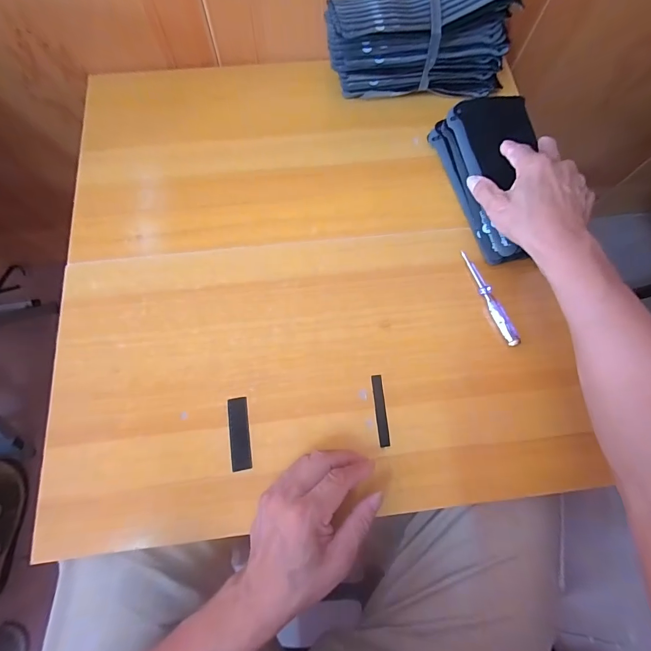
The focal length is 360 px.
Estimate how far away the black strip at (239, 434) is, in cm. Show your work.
Edge pixels: (236, 397), (242, 471)
Real size across the view ≈ 7.3 cm
Size in pixels = sqrt((242 - 236)^2 + (471 - 397)^2) = 74 px
Depth = focal length * real size / size in pixels = 360 * 7.3 / 74 = 35.5 cm
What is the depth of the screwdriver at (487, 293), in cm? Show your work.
Edge pixels: (461, 251), (517, 345)
Real size across the view ≈ 12.2 cm
Size in pixels = sqrt((517 - 461)^2 + (345 - 251)^2) = 109 px
Depth = focal length * real size / size in pixels = 360 * 12.2 / 109 = 40.3 cm
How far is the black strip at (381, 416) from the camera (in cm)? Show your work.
Edge pixels: (376, 375), (385, 448)
Real size across the view ≈ 7.5 cm
Size in pixels = sqrt((385 - 376)^2 + (448 - 375)^2) = 74 px
Depth = focal length * real size / size in pixels = 360 * 7.5 / 74 = 36.5 cm
